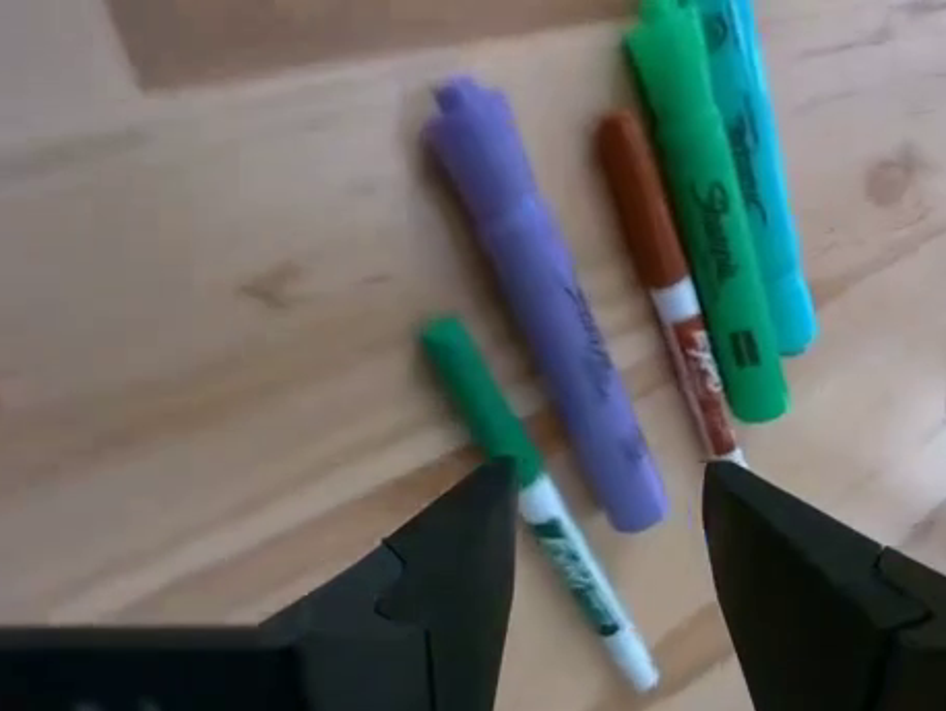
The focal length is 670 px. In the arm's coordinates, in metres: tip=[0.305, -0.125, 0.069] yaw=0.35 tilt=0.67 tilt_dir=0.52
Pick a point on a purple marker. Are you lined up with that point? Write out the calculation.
Purple marker: pixel (546, 329)
Where the gripper would land if it went straight down: (436, 408)
Offset right in the image ≈ 0.023 m
Offset up in the image ≈ 0.018 m
Image right, in the arm's axes = (cos(yaw), sin(yaw)) = (cos(0.35), sin(0.35)) = (0.939, 0.343)
Image up, in the arm's axes = (-sin(yaw), cos(yaw)) = (-0.343, 0.939)
Move = offset right · image right + offset up · image up = 0.023 · (0.939, 0.343) + 0.018 · (-0.343, 0.939) = (0.015, 0.025) m
Goal = tip + move = (0.305, -0.125) + (0.015, 0.025) = (0.320, -0.100) m
Length of the move = √(0.015² + 0.025²) = 0.029 m
Lined up (within 0.02 m)? 0.029 ≥ 0.02, so no
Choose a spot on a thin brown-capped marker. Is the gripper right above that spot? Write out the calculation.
Thin brown-capped marker: pixel (664, 280)
Where the gripper would land if it went straight down: (436, 408)
Offset right in the image ≈ 0.063 m
Offset up in the image ≈ 0.027 m
Image right, in the arm's axes = (cos(yaw), sin(yaw)) = (cos(0.35), sin(0.35)) = (0.939, 0.343)
Image up, in the arm's axes = (-sin(yaw), cos(yaw)) = (-0.343, 0.939)
Move = offset right · image right + offset up · image up = 0.063 · (0.939, 0.343) + 0.027 · (-0.343, 0.939) = (0.050, 0.047) m
Goal = tip + move = (0.305, -0.125) + (0.050, 0.047) = (0.355, -0.078) m
Length of the move = √(0.050² + 0.047²) = 0.069 m
Lined up (within 0.02 m)? 0.069 ≥ 0.02, so no
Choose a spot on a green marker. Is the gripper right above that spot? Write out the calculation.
Green marker: pixel (707, 207)
Where the gripper would land if it went straight down: (436, 408)
Offset right in the image ≈ 0.071 m
Offset up in the image ≈ 0.046 m
Image right, in the arm's axes = (cos(yaw), sin(yaw)) = (cos(0.35), sin(0.35)) = (0.939, 0.343)
Image up, in the arm's axes = (-sin(yaw), cos(yaw)) = (-0.343, 0.939)
Move = offset right · image right + offset up · image up = 0.071 · (0.939, 0.343) + 0.046 · (-0.343, 0.939) = (0.051, 0.068) m
Goal = tip + move = (0.305, -0.125) + (0.051, 0.068) = (0.356, -0.057) m
Length of the move = √(0.051² + 0.068²) = 0.085 m
Lined up (within 0.02 m)? 0.085 ≥ 0.02, so no
